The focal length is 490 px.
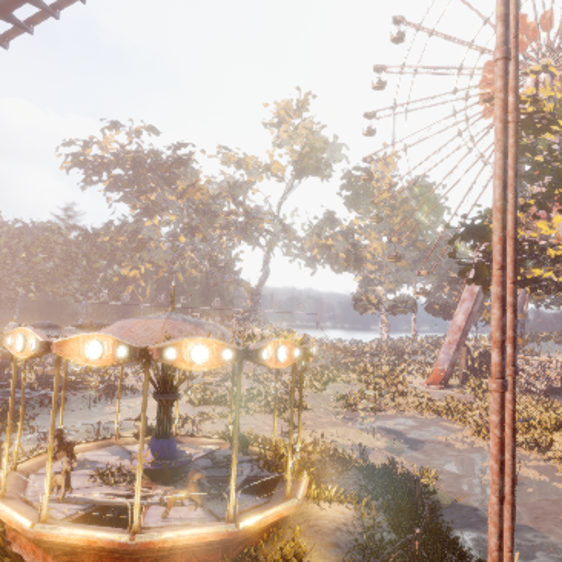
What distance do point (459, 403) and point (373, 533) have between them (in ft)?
87.8

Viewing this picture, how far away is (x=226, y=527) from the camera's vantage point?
32.9ft

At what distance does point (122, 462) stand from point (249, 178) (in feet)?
180

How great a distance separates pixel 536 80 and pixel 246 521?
43.3 m

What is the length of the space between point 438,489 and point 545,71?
71.5 feet

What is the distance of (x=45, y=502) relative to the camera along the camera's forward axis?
9.93 metres

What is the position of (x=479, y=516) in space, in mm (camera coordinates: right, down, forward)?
(6440, 7623, 15945)

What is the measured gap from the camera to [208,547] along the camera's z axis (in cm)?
1010

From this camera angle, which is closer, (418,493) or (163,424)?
(163,424)

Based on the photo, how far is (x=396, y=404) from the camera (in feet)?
112

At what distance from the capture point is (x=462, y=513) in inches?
635

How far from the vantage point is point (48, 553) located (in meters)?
10.1

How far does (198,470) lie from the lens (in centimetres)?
1081

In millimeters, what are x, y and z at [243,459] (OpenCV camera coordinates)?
(-1121, 5428, 15017)

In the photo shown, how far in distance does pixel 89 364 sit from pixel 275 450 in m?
7.66

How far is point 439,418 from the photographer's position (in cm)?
3173

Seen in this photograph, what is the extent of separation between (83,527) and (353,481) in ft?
29.4

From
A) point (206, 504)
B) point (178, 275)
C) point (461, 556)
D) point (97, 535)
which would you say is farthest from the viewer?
point (178, 275)

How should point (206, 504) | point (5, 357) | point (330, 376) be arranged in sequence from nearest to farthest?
point (206, 504), point (5, 357), point (330, 376)

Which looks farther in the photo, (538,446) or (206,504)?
(538,446)

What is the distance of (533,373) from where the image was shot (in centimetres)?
3796

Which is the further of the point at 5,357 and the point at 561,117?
the point at 5,357

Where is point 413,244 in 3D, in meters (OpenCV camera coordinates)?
(20.72, -5.54, 75.94)
